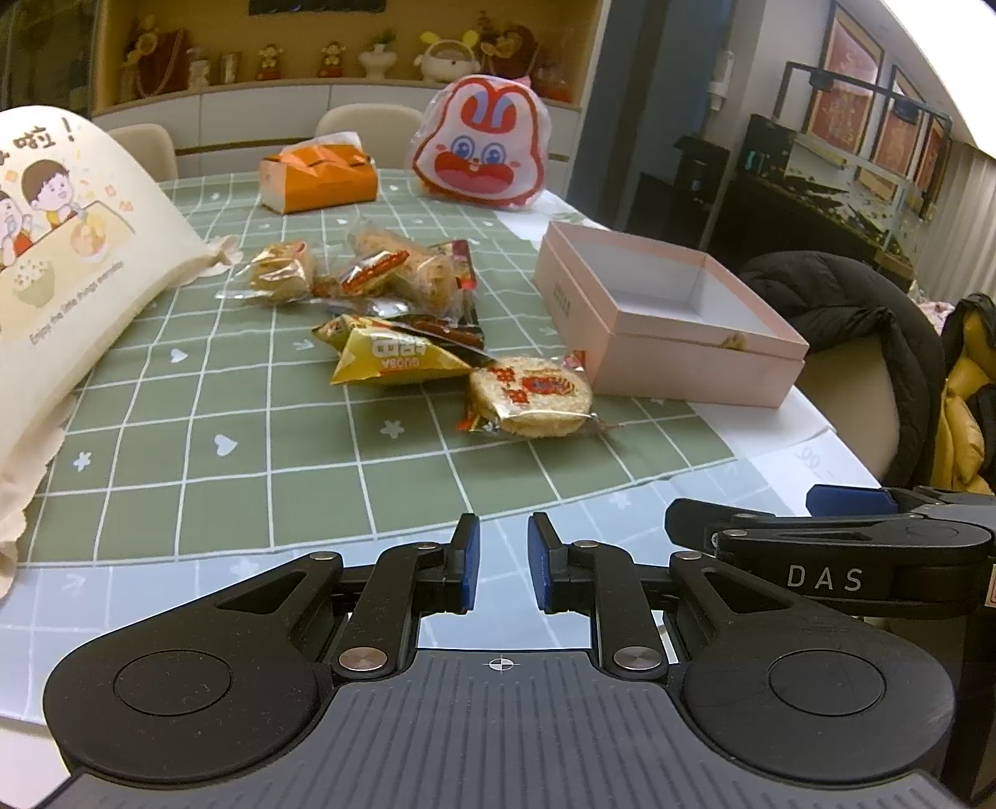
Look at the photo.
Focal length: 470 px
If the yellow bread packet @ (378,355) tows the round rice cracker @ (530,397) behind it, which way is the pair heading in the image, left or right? left
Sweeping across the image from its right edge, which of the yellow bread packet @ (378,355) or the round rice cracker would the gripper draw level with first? the round rice cracker
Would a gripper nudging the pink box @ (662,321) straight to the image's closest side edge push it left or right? right
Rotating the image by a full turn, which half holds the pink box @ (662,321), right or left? right
